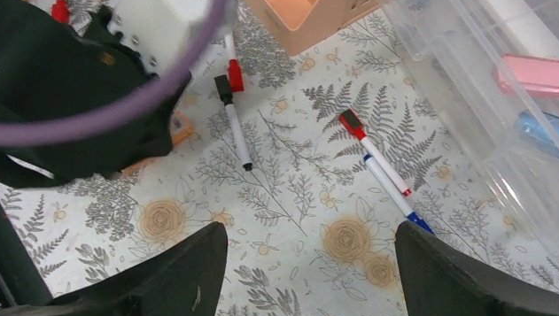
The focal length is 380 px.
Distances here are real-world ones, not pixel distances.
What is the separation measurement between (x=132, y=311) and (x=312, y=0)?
0.43 m

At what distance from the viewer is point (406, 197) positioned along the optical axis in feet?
1.20

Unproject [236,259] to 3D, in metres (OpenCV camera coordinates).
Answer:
(-0.038, 0.092, 0.346)

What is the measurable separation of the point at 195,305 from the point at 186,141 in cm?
29.4

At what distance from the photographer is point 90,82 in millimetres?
163

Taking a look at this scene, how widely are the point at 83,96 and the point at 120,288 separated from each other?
0.336ft

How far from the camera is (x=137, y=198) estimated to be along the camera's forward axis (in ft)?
1.21

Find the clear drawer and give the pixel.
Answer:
(465, 109)

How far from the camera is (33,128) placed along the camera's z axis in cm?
14.3

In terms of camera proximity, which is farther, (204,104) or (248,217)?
(204,104)

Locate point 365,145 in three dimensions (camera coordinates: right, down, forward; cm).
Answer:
(8.6, -1.2, 37.8)

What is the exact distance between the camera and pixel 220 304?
33.2cm

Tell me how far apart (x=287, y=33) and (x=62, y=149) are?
282mm

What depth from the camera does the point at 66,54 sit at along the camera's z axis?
5.87 inches

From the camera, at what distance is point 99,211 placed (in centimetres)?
36.4

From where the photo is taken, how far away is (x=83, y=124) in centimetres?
15.1

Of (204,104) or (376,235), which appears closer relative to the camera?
(376,235)

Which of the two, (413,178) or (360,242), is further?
(413,178)
